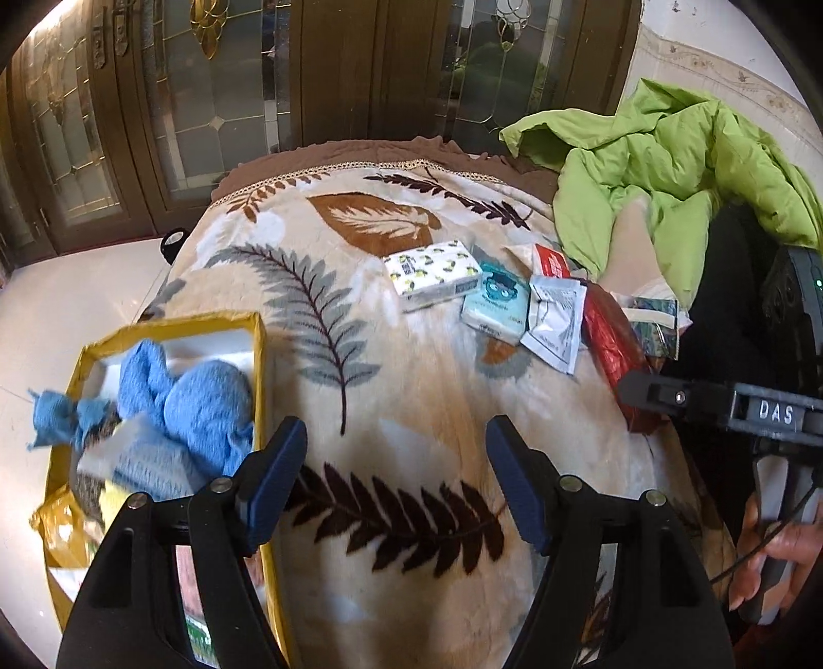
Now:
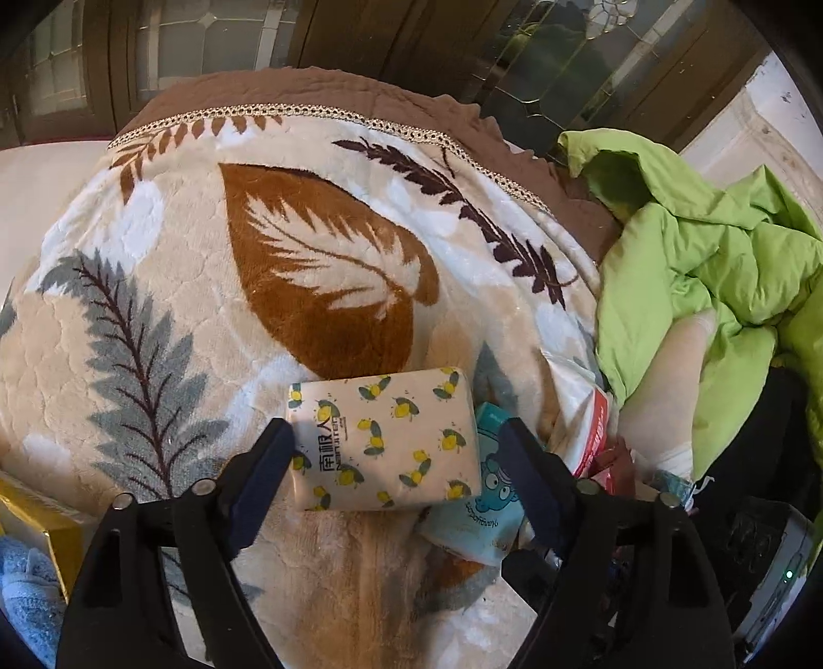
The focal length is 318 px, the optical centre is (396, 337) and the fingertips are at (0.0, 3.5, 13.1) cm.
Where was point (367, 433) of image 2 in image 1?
[424, 258]
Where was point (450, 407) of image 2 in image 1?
[457, 247]
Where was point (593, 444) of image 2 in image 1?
[553, 267]
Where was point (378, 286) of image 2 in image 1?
[410, 226]
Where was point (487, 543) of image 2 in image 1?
[505, 318]
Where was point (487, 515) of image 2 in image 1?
[498, 302]
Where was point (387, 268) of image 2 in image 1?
[411, 219]
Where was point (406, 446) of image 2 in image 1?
[442, 259]
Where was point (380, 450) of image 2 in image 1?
[431, 262]
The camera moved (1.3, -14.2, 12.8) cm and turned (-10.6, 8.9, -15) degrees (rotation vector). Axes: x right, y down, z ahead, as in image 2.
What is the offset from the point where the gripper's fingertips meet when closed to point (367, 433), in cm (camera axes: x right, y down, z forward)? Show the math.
In image 1: (424, 258)
Lens distortion: small
With the camera's turn undone = (424, 258) rotated by (10.6, -8.9, 15) degrees = (404, 197)
Disparity in y = 197 - 433 = -236 px
Pixels from centre = 197 - 337 = -140 px
Depth = (focal length * move down - pixels from centre * move ahead) / disparity = (318 * (-14.2) - (-140) * 12.8) / (-236) = (-4515.6 - (-1792)) / (-236) = -2723.6 / (-236) = 11.5 cm
Right of the camera = (x - centre x) * depth / focal length = (367 - 396) * 11.5 / 318 = -1.0 cm
Down from the camera = (y - centre y) * depth / focal length = (433 - 337) * 11.5 / 318 = 3.5 cm
Offset = (right, down, depth) - fingertips = (-1.0, 3.5, 11.5) - (0.0, 3.5, 13.1) = (-1.0, 0.0, -1.6) cm
Between the fingers? yes
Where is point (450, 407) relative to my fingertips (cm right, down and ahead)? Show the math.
In image 1: (457, 247)
Lens distortion: small
With the camera's turn undone = (457, 247) rotated by (10.6, -8.9, 15) degrees = (440, 197)
Disparity in y = 197 - 407 = -210 px
Pixels from centre = 197 - 337 = -140 px
Depth = (focal length * move down - pixels from centre * move ahead) / disparity = (318 * (-14.2) - (-140) * 12.8) / (-210) = (-4515.6 - (-1792)) / (-210) = -2723.6 / (-210) = 13.0 cm
Right of the camera = (x - centre x) * depth / focal length = (450 - 396) * 13.0 / 318 = 2.2 cm
Down from the camera = (y - centre y) * depth / focal length = (407 - 337) * 13.0 / 318 = 2.9 cm
Offset = (right, down, depth) - fingertips = (2.2, 2.9, 13.0) - (0.0, 3.5, 13.1) = (2.2, -0.6, -0.1) cm
Between the fingers? maybe
